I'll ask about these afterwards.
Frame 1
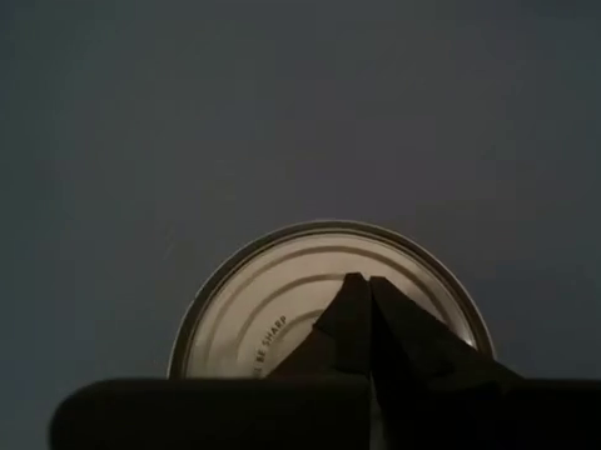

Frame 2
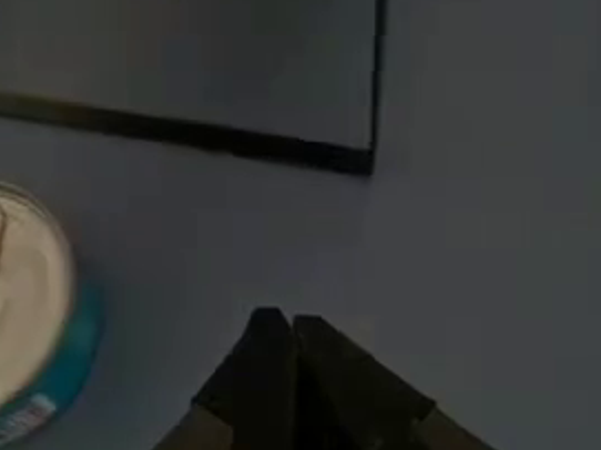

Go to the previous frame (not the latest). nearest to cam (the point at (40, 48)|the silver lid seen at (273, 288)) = The silver lid seen at (273, 288)
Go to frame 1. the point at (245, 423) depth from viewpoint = 1.4 inches
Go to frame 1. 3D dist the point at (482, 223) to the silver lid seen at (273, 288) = 3.0 inches
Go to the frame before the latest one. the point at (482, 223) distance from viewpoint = 5.3 inches
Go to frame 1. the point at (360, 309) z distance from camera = 3.3 inches
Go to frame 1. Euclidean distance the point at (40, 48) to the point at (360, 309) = 7.8 inches
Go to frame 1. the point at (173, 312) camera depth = 6.0 inches
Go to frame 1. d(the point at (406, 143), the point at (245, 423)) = 5.1 inches
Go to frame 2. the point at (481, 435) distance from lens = 8.6 inches
